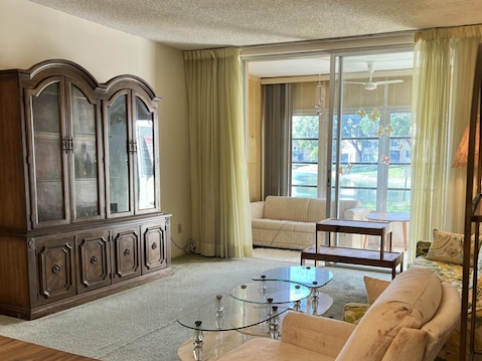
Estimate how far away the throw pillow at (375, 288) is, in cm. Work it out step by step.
Edges: (370, 277), (370, 304)
Real size ≈ 13.3 cm
Size in the image = 304 - 277 = 27 px
Focal length ≈ 460 px
Depth = focal length × real size / size in the image = 460 × 13.3 / 27 = 226.6 cm
